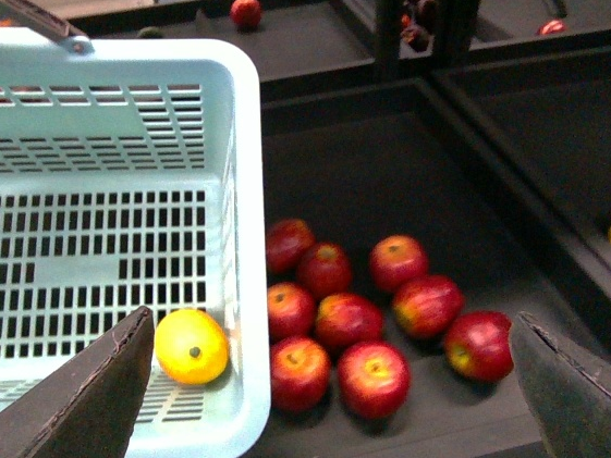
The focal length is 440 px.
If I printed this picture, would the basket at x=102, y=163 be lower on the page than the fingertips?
no
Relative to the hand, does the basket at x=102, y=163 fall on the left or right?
left
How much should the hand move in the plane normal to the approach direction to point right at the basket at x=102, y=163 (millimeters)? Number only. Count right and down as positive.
(-204, 92)
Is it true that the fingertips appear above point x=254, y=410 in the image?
yes
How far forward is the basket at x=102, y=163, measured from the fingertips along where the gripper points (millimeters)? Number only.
334
